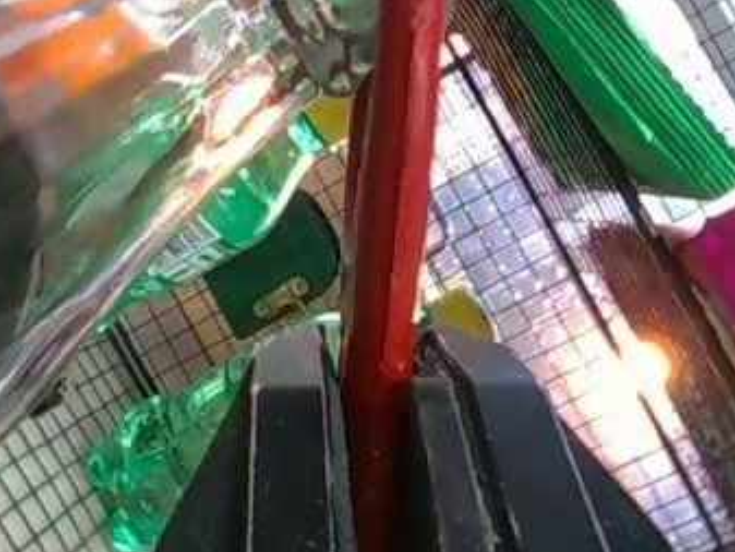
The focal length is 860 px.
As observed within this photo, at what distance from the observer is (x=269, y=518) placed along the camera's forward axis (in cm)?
6.7

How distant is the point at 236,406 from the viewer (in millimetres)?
79

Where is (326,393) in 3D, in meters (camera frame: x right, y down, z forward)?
(-0.004, 0.011, 0.080)

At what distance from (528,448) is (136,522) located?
0.291 meters

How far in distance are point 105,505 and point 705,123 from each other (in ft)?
0.850

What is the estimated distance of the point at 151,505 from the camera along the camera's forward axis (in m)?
0.335

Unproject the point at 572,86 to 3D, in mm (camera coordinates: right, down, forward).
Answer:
(45, -42, 195)

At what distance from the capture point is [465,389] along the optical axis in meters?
0.082

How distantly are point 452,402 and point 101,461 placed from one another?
0.296m

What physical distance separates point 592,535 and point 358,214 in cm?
3.3

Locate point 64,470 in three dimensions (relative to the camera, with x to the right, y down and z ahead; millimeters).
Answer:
(-115, 74, 318)

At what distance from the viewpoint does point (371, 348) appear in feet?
0.262

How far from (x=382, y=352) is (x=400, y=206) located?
1.4 cm

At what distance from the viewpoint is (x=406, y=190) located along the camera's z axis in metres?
0.077

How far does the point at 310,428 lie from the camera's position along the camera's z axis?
75 mm

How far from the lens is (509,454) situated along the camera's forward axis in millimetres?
73

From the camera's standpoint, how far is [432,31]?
7.8cm
